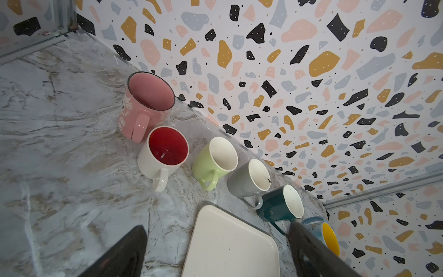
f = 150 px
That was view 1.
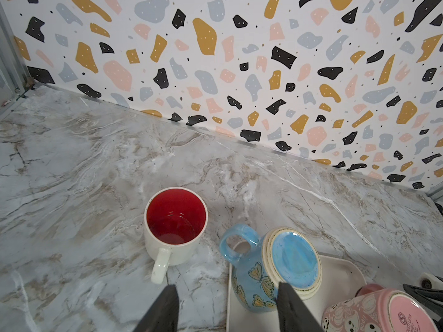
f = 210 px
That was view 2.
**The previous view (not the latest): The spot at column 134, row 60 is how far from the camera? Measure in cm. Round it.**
approx. 46 centimetres

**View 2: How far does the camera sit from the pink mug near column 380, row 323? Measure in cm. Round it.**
approx. 20 centimetres

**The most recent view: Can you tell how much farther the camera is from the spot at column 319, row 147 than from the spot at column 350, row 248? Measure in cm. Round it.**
approx. 15 centimetres

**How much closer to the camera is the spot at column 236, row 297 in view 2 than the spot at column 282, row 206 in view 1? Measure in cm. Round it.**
9 centimetres

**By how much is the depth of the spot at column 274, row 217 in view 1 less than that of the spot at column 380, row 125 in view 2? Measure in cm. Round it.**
10 centimetres

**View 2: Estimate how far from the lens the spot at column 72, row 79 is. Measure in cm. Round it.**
approx. 48 centimetres

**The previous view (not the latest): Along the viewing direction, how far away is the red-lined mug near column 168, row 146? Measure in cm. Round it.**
approx. 36 centimetres

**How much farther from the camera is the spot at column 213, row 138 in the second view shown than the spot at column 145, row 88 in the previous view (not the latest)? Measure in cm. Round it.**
20 centimetres

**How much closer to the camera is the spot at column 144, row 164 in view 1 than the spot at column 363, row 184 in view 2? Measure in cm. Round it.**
28 centimetres

